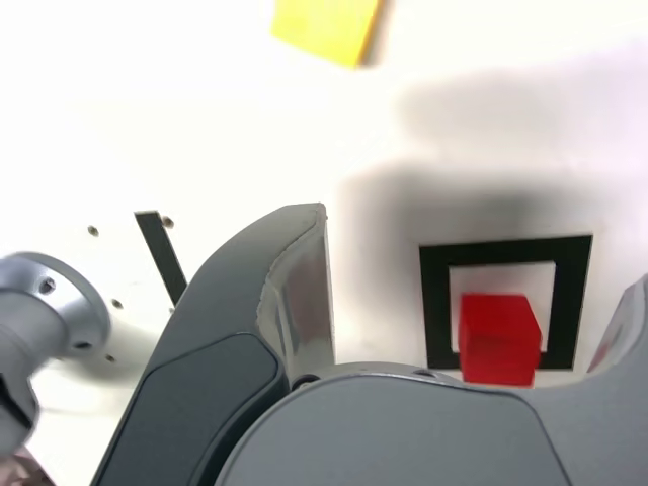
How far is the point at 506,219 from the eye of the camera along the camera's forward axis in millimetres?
228

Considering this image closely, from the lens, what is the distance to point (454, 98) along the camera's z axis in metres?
0.203

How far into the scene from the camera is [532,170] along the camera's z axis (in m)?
0.212

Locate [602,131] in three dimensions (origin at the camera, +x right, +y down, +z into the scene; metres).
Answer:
(0.142, -0.057, 0.197)

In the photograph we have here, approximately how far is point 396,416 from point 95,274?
0.317 m

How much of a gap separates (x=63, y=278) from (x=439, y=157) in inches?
11.42

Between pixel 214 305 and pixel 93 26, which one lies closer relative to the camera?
pixel 214 305

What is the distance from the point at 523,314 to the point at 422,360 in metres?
0.085

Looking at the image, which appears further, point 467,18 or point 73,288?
point 73,288

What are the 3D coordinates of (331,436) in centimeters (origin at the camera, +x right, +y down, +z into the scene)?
(0.1, 2.7, 5.5)

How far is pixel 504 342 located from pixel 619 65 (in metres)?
0.148

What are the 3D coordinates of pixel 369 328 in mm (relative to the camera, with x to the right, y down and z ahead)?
(35, 61, 285)

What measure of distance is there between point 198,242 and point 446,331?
0.183 metres

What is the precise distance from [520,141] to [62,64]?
266mm

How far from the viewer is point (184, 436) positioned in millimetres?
61

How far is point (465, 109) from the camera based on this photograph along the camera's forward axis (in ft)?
0.670

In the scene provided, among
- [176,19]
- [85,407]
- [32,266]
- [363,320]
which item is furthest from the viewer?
[85,407]

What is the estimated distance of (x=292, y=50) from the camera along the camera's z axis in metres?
0.206

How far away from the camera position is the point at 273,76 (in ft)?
0.704

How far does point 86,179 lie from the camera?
0.885 feet

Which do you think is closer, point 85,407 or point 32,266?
point 32,266

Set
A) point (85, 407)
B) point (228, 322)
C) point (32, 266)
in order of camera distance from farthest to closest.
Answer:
point (85, 407)
point (32, 266)
point (228, 322)

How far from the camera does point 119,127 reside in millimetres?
246
